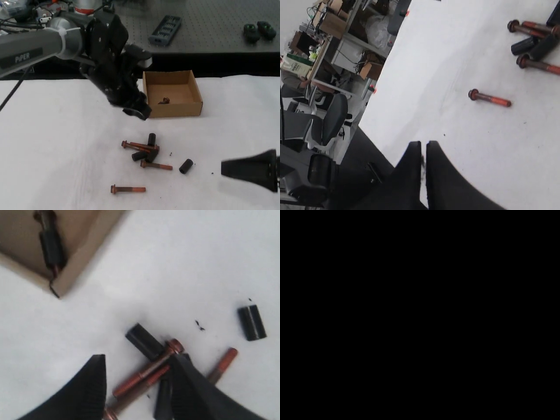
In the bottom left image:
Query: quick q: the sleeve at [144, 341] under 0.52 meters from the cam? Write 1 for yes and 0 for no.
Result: 1
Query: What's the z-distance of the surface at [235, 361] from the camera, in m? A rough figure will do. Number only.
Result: 0.24
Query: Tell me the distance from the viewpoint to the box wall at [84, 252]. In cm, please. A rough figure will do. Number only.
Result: 23
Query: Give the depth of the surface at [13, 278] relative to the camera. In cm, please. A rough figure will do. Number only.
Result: 22
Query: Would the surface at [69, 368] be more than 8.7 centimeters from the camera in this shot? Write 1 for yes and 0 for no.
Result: 1
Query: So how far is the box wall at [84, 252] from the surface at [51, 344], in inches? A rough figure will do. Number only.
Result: 4
